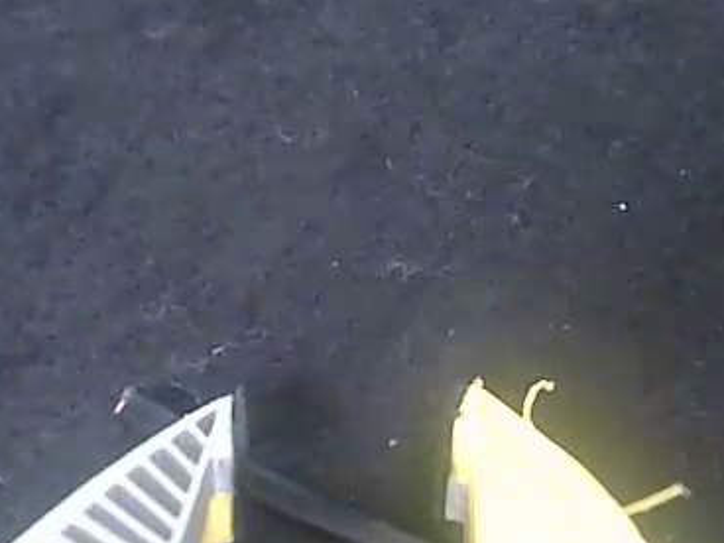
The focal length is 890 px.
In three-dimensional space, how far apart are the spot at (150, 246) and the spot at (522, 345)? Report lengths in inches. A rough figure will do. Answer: 2in.
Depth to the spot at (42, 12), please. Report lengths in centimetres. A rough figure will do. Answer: 12cm.
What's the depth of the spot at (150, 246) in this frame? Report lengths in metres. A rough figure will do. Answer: 0.13m.
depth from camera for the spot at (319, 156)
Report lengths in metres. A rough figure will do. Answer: 0.13m.
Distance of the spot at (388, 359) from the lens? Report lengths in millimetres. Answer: 132mm.
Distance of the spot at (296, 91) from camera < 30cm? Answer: Yep.
